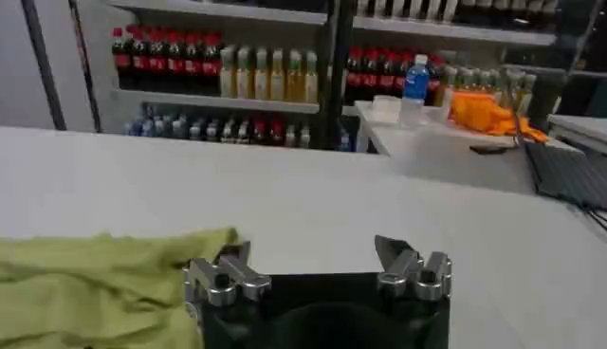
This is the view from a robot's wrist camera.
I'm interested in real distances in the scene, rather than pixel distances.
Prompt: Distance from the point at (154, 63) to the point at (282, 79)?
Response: 2 feet

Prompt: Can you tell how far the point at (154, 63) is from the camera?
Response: 4 feet

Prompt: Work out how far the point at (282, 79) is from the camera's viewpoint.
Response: 4 feet

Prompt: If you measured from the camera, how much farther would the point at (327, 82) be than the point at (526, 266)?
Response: 3 feet

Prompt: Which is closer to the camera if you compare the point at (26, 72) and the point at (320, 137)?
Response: The point at (320, 137)

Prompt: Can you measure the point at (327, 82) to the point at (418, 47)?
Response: 2 feet

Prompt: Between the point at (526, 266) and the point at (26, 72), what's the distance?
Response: 8 feet

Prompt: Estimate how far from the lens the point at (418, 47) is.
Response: 5 feet

